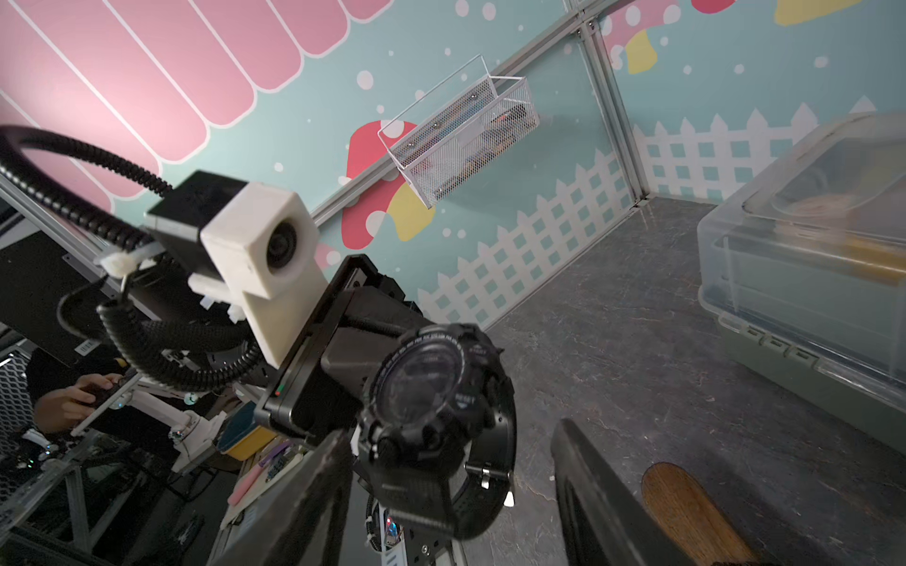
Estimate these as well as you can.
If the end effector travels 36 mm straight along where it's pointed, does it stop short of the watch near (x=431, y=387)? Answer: No.
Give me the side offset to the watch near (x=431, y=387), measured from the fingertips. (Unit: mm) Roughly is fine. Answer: Left 6 mm.
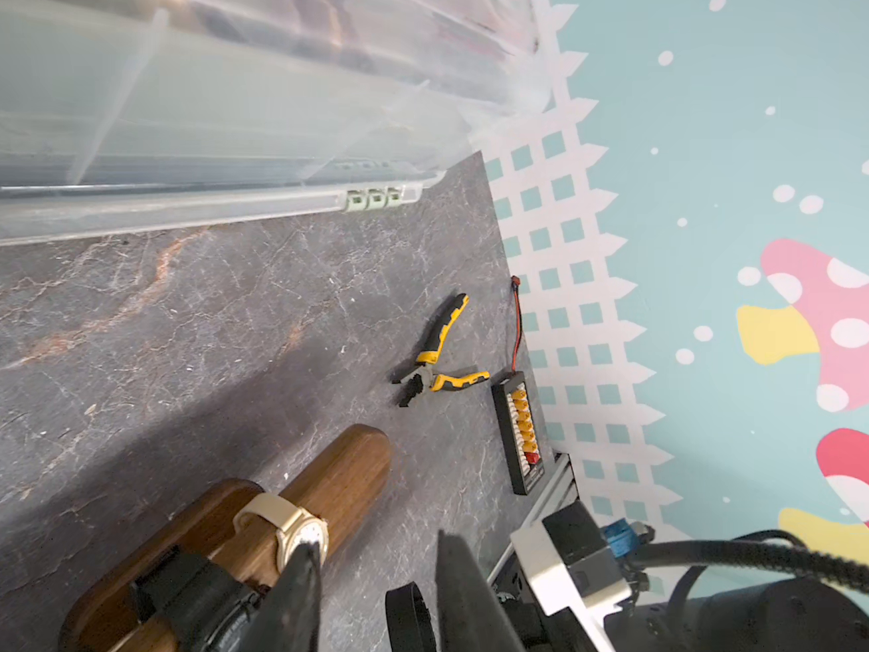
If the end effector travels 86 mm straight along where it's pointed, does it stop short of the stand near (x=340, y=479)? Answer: Yes.
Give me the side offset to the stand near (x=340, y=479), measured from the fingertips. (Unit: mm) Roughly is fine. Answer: Left 22 mm.
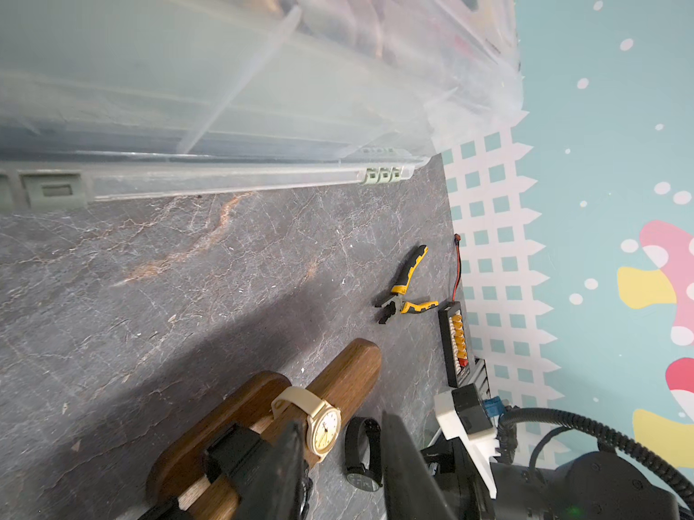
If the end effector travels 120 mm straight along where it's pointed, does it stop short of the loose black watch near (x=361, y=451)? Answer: Yes.
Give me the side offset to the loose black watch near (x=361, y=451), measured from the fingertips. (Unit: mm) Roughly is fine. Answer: Right 24 mm.
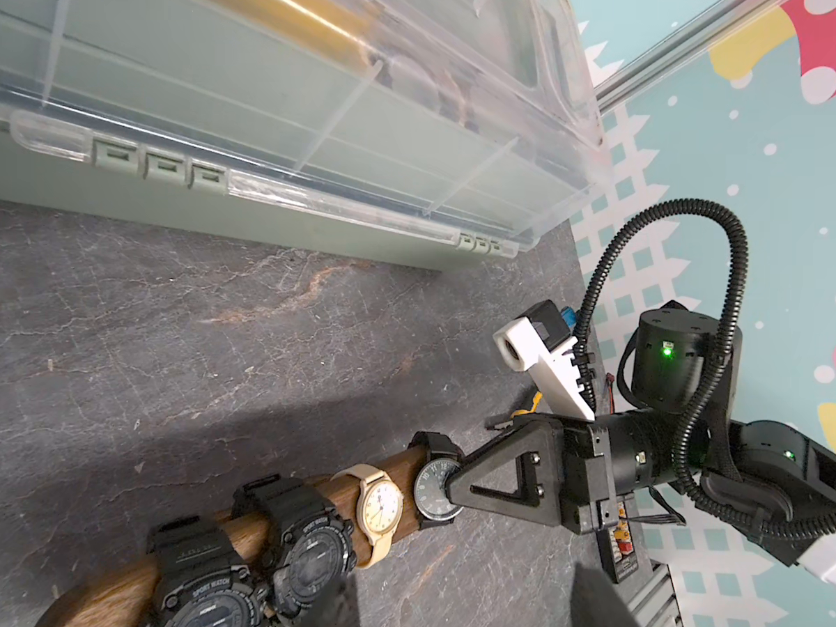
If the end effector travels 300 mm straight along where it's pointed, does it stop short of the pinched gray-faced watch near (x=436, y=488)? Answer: No.
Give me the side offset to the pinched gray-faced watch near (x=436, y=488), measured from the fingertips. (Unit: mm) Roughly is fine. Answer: Left 19 mm.
